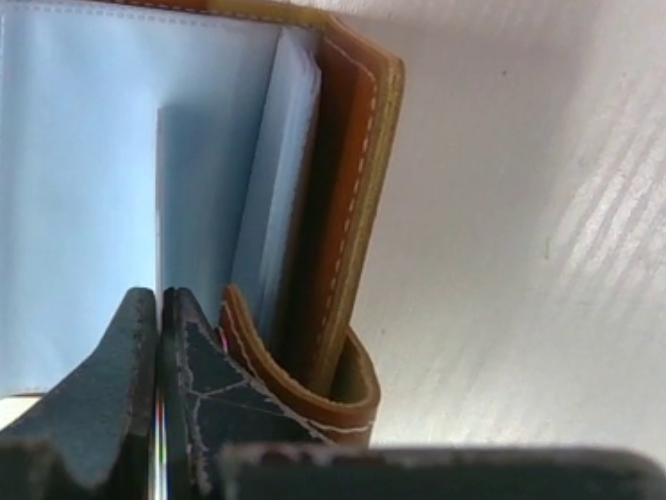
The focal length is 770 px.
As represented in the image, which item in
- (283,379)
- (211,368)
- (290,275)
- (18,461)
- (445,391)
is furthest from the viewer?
(445,391)

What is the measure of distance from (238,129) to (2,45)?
0.05 metres

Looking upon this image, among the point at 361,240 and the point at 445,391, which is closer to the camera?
the point at 361,240

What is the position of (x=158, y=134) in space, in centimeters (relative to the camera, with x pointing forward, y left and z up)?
(15.6, 3.6, 2.4)

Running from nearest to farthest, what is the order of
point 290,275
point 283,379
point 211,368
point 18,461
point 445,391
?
point 18,461
point 211,368
point 283,379
point 290,275
point 445,391

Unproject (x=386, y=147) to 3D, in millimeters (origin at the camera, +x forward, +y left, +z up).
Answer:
(141, -9, 18)

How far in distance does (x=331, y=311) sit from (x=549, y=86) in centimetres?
6.4

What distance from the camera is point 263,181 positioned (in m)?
0.16

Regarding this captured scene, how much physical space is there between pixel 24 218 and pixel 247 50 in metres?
0.06

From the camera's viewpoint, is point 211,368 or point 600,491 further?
point 211,368

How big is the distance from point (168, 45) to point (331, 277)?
0.186 ft

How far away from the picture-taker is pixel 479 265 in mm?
177

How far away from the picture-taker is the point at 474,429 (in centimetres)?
18.8

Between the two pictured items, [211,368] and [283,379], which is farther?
[283,379]

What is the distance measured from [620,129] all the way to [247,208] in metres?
0.07

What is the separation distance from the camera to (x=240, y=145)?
162mm

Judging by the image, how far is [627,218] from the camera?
169mm

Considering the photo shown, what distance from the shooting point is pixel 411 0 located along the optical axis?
6.48 inches

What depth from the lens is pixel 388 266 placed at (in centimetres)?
18.2

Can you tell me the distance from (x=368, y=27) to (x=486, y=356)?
0.252 ft

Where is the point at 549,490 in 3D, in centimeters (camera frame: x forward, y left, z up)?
(3.6, -0.9, -1.0)

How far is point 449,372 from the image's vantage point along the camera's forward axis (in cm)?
18.6

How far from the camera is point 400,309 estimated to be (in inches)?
7.24
